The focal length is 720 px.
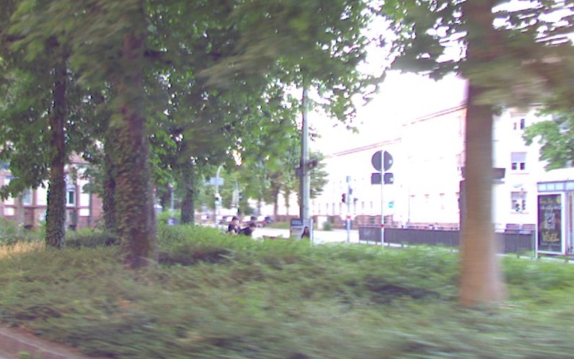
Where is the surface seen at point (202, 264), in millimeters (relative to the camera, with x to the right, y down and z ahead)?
(-1407, 1384, 11854)

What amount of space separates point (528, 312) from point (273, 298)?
2565mm

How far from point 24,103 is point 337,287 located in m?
12.6

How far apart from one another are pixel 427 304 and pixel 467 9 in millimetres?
3322

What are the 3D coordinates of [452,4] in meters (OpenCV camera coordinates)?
(1.17, -1.22, 5.38)

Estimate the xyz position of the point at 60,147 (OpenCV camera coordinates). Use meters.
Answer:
(-5.26, -0.73, 16.17)

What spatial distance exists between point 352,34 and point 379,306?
3.99 meters

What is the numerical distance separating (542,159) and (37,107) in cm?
4332

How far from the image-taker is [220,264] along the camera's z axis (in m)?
11.8

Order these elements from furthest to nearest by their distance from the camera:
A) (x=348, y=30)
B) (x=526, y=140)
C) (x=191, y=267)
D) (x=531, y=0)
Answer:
(x=526, y=140) > (x=191, y=267) > (x=348, y=30) > (x=531, y=0)

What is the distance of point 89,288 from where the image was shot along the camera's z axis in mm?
8408

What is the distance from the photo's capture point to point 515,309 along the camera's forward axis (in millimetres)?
6192

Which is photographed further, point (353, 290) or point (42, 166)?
point (42, 166)

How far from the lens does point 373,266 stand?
9664 millimetres

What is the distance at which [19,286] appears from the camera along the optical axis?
901cm

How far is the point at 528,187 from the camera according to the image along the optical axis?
2279 inches

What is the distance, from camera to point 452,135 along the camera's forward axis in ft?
201

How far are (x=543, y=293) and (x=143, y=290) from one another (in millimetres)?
4165

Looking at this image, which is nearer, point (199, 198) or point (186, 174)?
point (186, 174)

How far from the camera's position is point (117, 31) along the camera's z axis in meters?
7.12

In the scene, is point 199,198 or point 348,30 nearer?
point 348,30

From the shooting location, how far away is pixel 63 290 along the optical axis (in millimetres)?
8750

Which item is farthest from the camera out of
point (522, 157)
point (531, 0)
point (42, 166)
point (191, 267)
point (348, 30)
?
point (522, 157)
